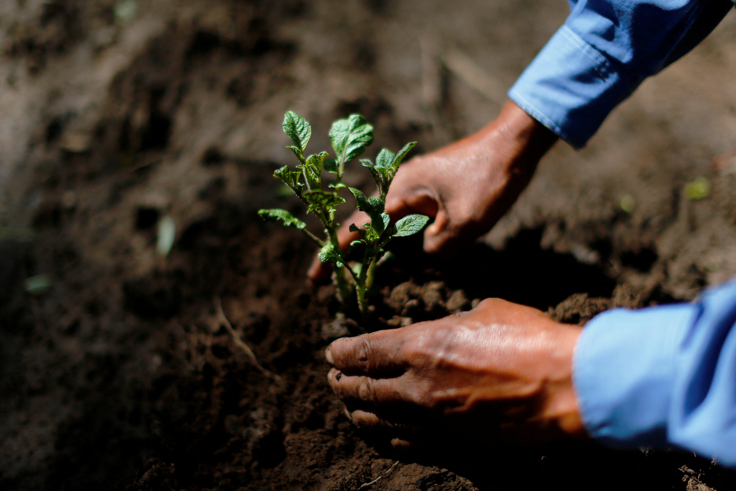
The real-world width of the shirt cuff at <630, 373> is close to 0.078m.
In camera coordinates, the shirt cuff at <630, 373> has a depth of 0.268m.
